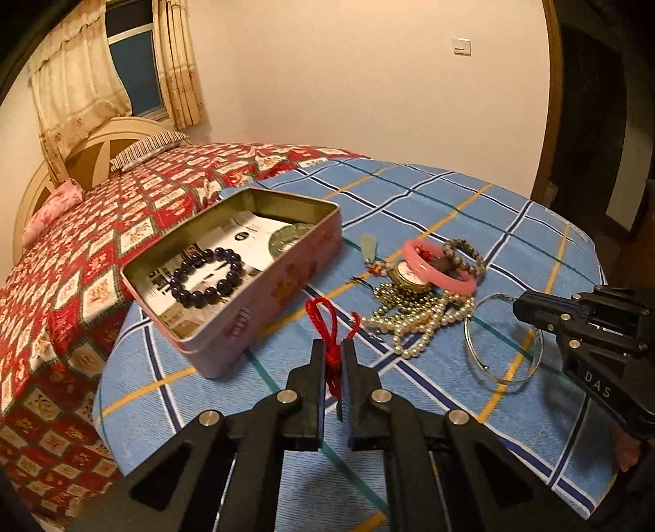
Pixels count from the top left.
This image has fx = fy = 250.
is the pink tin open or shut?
It's open, with no lid on it.
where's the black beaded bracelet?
inside the pink rectangular tin
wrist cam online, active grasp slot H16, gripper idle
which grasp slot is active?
H16
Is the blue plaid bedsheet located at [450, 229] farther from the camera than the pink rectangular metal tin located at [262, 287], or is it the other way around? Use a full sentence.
Comparing the blue plaid bedsheet located at [450, 229] with the pink rectangular metal tin located at [262, 287], the object at greater depth is the blue plaid bedsheet.
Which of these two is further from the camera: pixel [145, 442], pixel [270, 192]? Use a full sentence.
In terms of distance to the camera, between pixel [145, 442] and pixel [270, 192] the larger belongs to pixel [270, 192].
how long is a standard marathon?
about 42.2 km
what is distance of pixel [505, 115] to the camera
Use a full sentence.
Relative to the camera, pixel [505, 115] sits at a depth of 0.74 m.
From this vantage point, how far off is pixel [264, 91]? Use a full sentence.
Seen from the camera, pixel [264, 91] lies at a depth of 1.60 m.
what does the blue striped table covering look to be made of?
woven fabric
